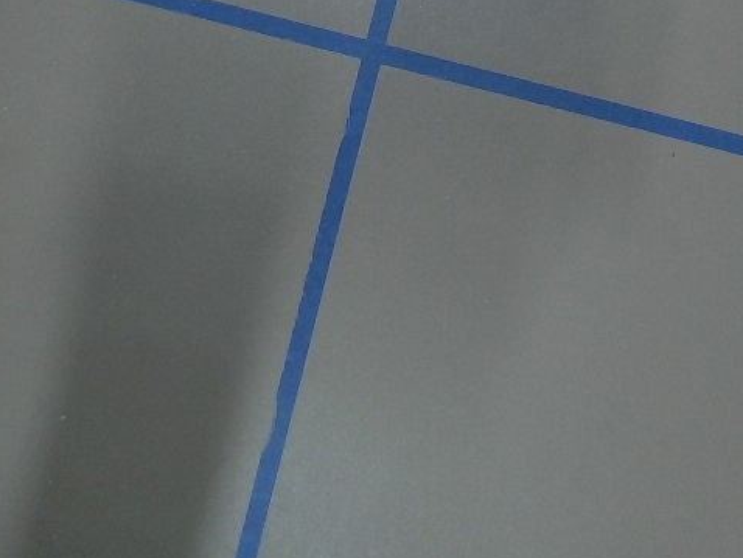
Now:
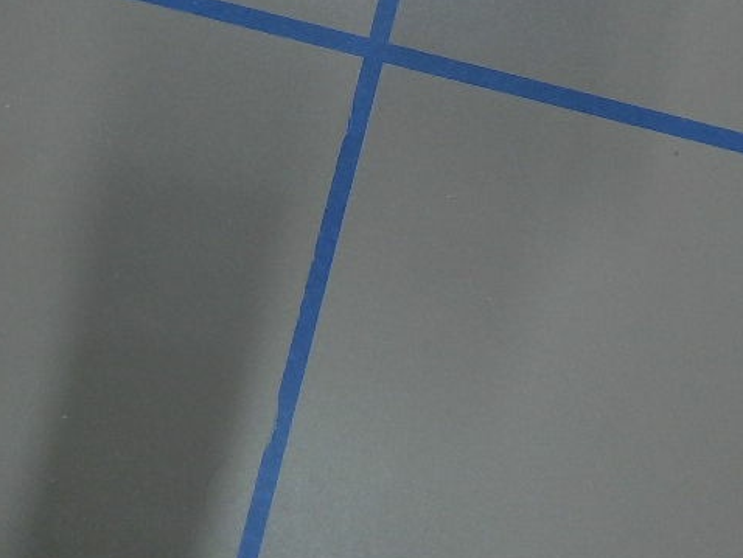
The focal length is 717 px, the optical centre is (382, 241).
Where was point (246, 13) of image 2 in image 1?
[244, 14]
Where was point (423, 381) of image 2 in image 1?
[421, 382]
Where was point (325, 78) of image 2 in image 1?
[323, 79]
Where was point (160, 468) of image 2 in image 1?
[159, 469]
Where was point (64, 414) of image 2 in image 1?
[62, 415]
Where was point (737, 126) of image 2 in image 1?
[734, 128]
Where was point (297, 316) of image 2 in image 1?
[295, 317]
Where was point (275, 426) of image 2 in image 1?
[273, 427]
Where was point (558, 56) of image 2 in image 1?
[556, 58]
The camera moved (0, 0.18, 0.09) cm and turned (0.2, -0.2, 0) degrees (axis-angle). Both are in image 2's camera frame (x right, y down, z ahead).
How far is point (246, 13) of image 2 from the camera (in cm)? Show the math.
Same point in image 1: (244, 14)
Lens distortion: small
Without the rotation = (244, 14) rotated by (-0.2, 0.2, 0) degrees = (247, 17)
Parallax in y = 17 - 13 = 4 px, too small to triangulate
Estimated depth ≈ 35.9 cm
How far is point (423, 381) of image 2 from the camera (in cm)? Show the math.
Same point in image 1: (421, 382)
Lens distortion: small
Without the rotation = (421, 382) rotated by (-0.2, 0.2, 0) degrees = (424, 385)
Parallax in y = 385 - 381 = 4 px, too small to triangulate
Estimated depth ≈ 35.9 cm
